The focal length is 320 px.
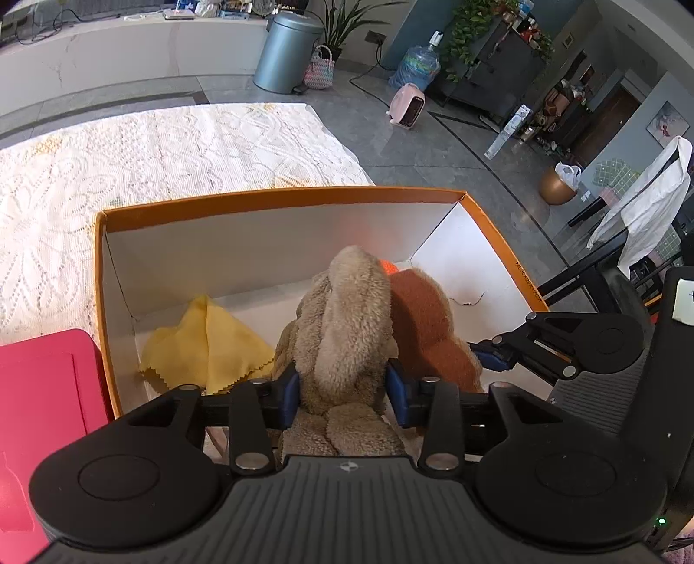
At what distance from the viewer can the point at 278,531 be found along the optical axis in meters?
0.045

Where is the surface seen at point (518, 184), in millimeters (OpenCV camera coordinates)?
(1213, -771, 2016)

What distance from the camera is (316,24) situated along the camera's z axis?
112.4 centimetres

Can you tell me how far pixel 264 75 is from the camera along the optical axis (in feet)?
4.246

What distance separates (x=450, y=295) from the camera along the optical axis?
338 mm

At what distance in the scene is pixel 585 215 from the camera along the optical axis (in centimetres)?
195.2

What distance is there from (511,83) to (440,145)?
5.480 ft

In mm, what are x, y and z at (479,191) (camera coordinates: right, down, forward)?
(711, -551, 1618)

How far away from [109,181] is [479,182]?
180.7 centimetres

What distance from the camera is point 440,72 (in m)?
2.124

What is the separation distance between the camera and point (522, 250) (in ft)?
4.809

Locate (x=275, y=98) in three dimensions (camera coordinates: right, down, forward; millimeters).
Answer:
(-358, -927, 1331)

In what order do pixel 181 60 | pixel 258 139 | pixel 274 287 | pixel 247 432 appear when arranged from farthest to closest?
1. pixel 181 60
2. pixel 258 139
3. pixel 274 287
4. pixel 247 432

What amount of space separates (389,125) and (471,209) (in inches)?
61.60

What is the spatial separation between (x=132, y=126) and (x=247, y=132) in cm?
16.5

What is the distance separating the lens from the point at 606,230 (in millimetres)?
692

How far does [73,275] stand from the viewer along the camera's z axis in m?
0.200

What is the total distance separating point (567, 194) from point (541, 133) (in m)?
2.632

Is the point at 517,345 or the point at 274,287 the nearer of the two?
the point at 517,345

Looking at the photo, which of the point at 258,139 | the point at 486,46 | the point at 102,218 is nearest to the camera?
the point at 102,218

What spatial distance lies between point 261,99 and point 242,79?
236mm

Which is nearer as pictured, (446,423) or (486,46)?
(446,423)

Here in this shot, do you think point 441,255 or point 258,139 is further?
point 258,139
